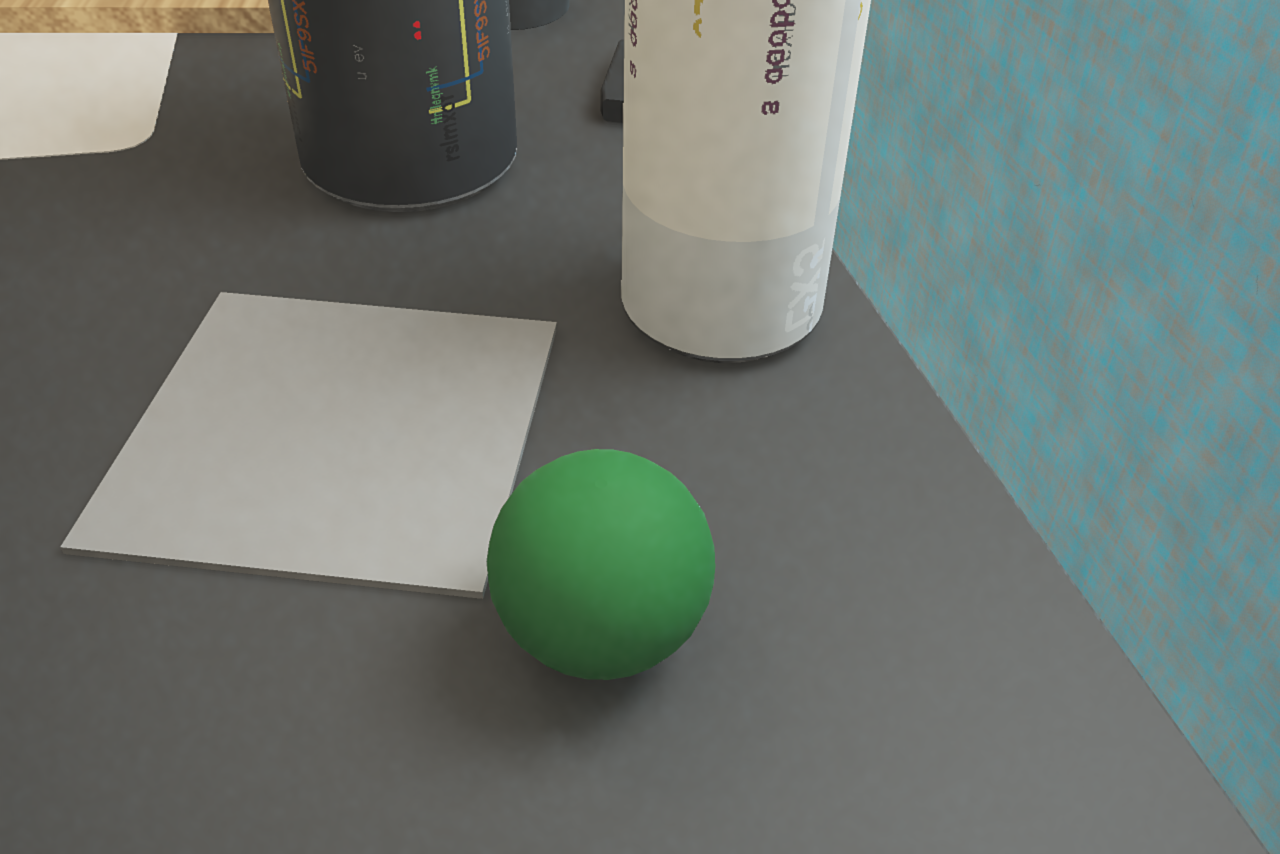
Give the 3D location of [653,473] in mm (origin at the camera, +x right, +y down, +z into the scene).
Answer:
(2, 8, 215)

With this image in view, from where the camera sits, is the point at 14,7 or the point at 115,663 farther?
the point at 14,7

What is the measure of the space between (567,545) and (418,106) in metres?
0.17

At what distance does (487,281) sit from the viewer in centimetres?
32.4

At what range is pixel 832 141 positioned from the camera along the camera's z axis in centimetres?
26.4

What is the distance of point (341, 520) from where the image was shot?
0.841 feet

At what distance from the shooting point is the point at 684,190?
0.27 metres

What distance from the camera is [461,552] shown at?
0.25 metres

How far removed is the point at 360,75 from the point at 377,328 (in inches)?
2.71

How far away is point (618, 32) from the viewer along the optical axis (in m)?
0.44

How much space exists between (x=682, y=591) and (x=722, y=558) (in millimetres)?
46

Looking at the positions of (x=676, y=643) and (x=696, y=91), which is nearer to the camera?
(x=676, y=643)

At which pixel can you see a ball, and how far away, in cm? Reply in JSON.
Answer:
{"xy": [601, 564], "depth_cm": 20.3}

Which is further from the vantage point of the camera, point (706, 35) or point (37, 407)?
point (37, 407)

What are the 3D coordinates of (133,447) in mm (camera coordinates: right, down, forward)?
(-115, 5, 271)

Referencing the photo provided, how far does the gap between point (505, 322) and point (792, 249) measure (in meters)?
0.08

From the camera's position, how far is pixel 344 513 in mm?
258

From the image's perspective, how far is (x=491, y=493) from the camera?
0.863 ft
